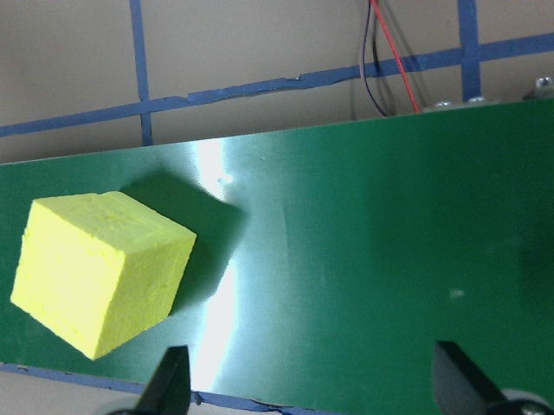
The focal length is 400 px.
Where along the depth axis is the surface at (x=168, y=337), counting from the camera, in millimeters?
~245 millimeters
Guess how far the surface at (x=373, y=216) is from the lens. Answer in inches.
~7.7 inches
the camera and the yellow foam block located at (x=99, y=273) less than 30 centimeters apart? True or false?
True
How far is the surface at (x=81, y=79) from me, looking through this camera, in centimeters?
~33.8 centimeters
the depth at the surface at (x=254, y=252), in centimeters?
~22.1 centimeters
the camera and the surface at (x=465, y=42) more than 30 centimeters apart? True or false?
False
